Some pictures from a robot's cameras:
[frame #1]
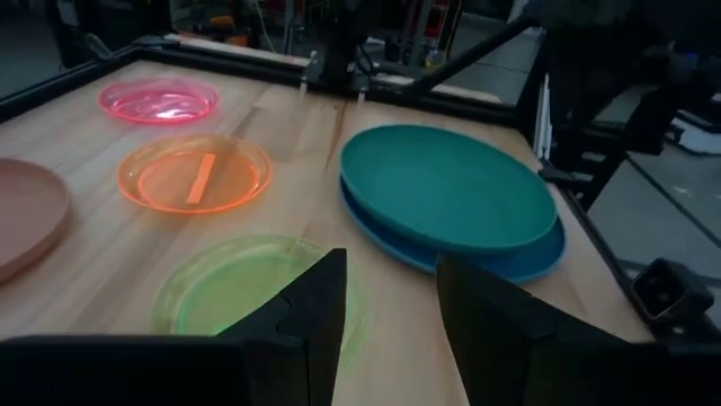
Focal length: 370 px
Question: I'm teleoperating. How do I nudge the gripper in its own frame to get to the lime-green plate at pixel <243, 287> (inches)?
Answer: 4.3 inches to the left / 4.3 inches down / 6.5 inches forward

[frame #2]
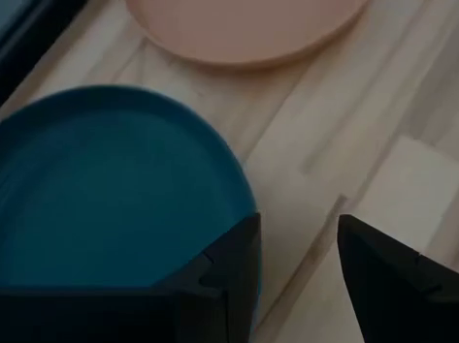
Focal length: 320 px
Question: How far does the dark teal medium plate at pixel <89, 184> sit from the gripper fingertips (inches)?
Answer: Approximately 5.9 inches

